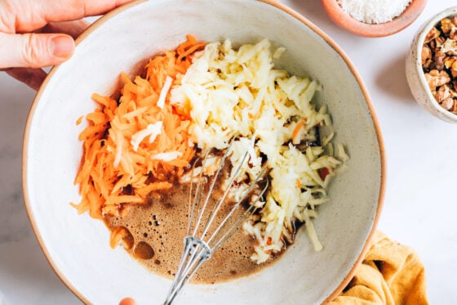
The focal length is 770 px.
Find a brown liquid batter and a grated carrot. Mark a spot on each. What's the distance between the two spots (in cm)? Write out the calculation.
Brown liquid batter: at (171, 233), depth ≈ 55.2 cm
Grated carrot: at (136, 138), depth ≈ 53.1 cm
Difference across the image ≈ 7.1 cm
Depth difference = 55.2 − 53.1 = 2.1 cm
Total distance = √(difference across the image² + depth difference²) = √(7.1² + 2.1²) = 7.4 cm
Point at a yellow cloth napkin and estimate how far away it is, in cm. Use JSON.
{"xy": [387, 276], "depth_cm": 56.7}
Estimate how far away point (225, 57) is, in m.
0.543
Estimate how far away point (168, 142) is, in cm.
53.5
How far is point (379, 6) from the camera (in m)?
0.547
